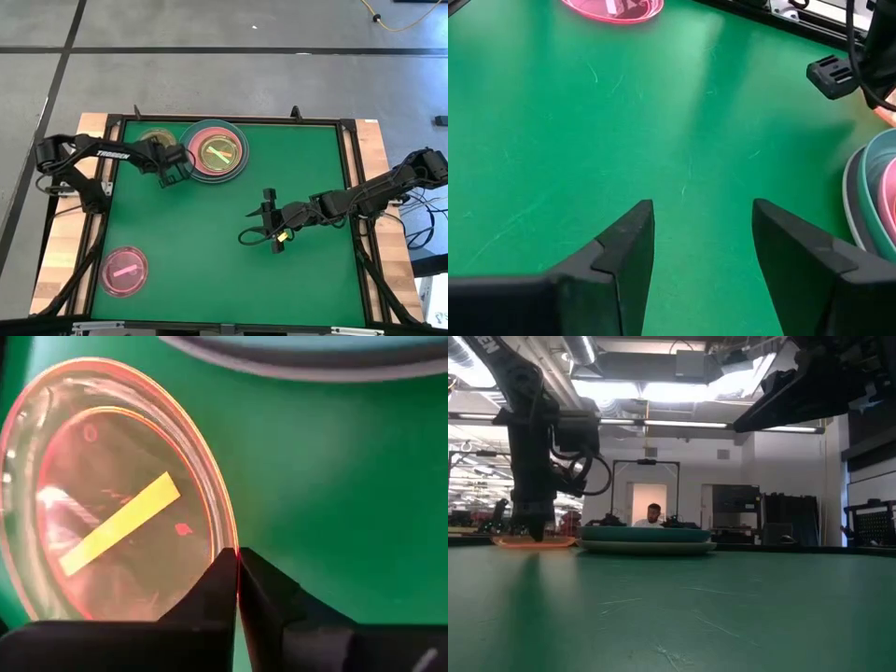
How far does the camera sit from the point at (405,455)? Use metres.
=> Approximately 0.104 m
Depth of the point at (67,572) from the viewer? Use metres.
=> Approximately 0.170 m
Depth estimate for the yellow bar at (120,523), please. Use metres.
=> Approximately 0.151 m
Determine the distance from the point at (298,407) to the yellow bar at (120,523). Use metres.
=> Approximately 0.099 m
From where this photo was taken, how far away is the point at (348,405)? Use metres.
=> Approximately 0.108 m
